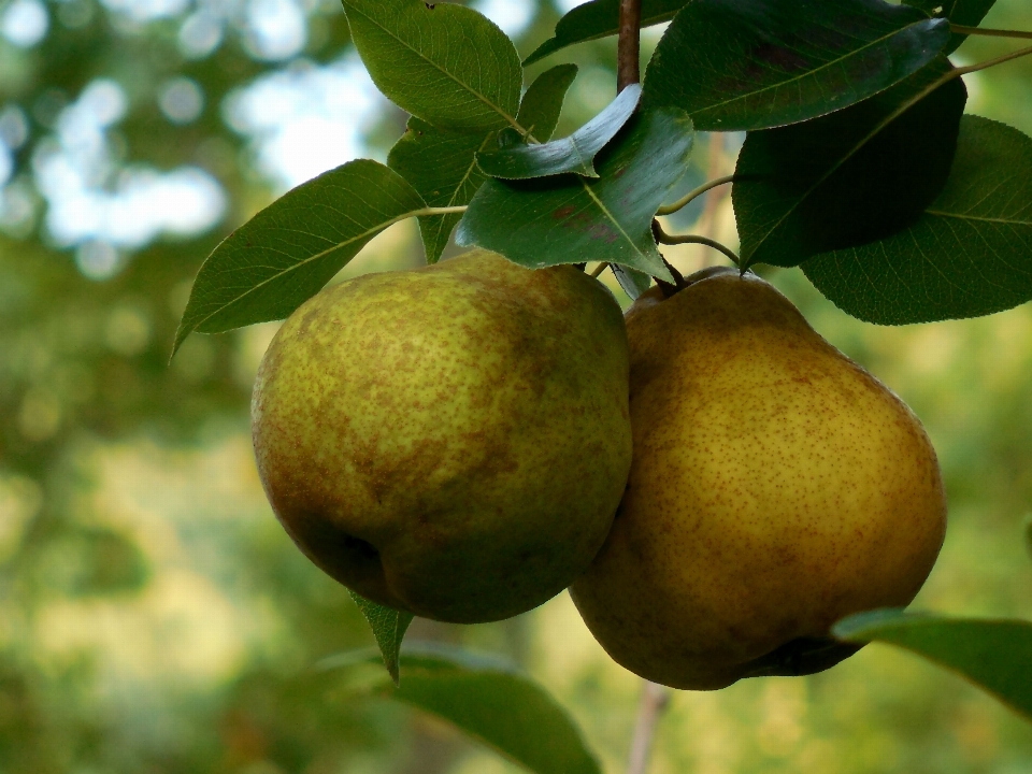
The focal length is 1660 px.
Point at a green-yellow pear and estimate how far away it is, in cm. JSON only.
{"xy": [755, 492], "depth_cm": 31.3}
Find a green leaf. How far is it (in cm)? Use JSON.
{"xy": [296, 247], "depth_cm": 33.9}
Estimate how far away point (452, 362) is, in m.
0.30
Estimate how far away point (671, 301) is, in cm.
35.5
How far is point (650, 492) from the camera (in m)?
0.32
